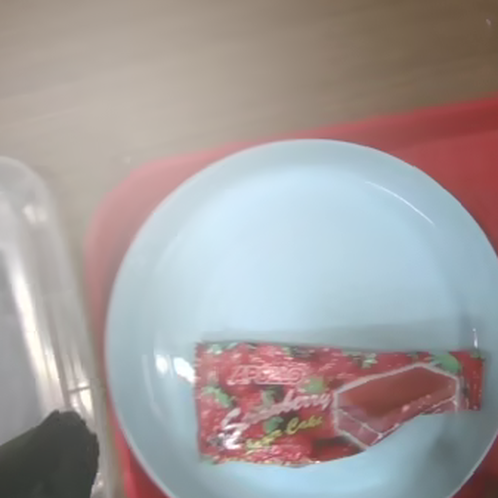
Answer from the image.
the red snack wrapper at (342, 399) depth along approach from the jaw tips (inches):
4.3
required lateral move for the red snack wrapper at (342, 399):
right
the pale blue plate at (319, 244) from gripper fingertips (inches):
6.0
